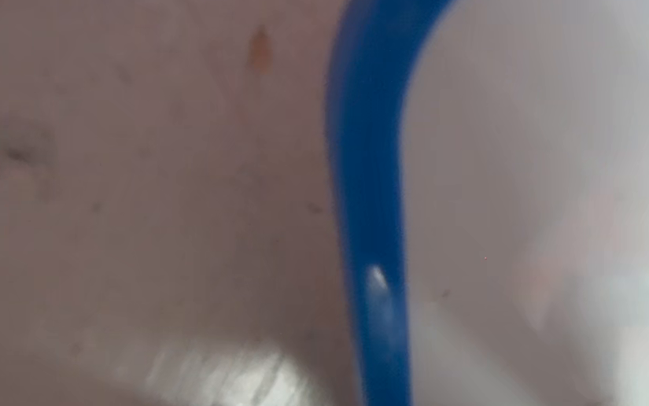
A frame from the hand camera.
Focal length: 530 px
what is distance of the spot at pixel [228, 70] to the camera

62 millimeters

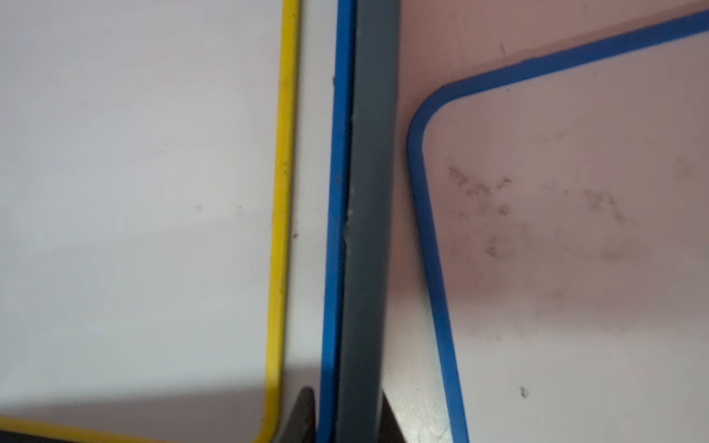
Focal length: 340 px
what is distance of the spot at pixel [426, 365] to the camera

142 millimeters

